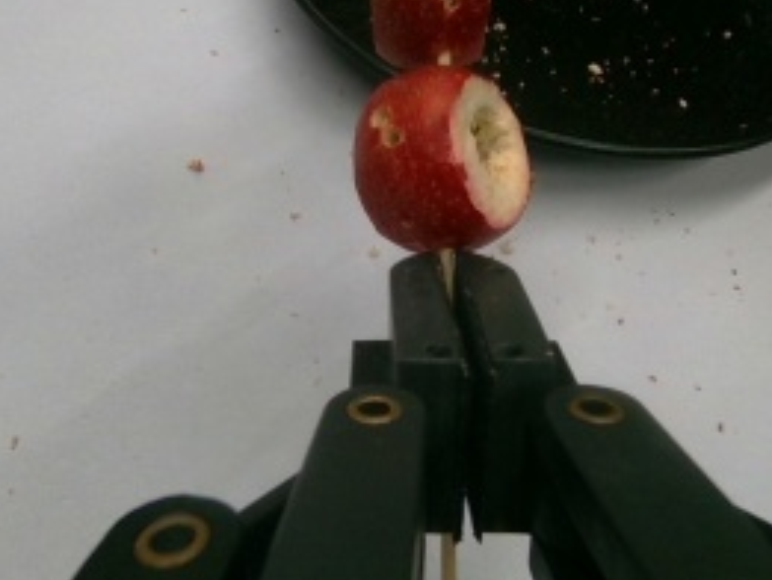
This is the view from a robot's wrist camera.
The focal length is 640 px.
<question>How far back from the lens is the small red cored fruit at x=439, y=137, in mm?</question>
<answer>about 81 mm</answer>
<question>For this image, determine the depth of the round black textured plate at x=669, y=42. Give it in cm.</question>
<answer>about 22.1 cm</answer>
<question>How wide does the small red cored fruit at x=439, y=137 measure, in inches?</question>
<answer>about 0.9 in</answer>
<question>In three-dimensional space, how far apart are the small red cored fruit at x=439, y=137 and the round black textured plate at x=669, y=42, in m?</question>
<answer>about 0.179 m</answer>
